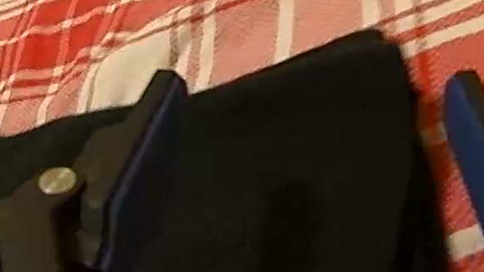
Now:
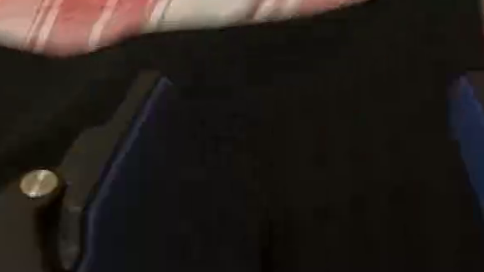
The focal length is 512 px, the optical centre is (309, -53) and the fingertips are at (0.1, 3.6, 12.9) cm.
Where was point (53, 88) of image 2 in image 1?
[16, 162]
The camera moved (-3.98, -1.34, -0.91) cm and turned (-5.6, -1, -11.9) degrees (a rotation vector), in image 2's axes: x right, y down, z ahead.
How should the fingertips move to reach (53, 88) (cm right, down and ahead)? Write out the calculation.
Match in image 1: (16, 162)
Lens distortion: too large to triangulate
Depth ≈ 23.9 cm
Right of the camera ≈ -13.6 cm
Down from the camera ≈ 7.4 cm
Offset = (right, down, depth) - fingertips = (-13.6, 7.4, 23.9) - (0.1, 3.6, 12.9) = (-13.7, 3.8, 11.0) cm
Would the fingertips close on that exact spot? no
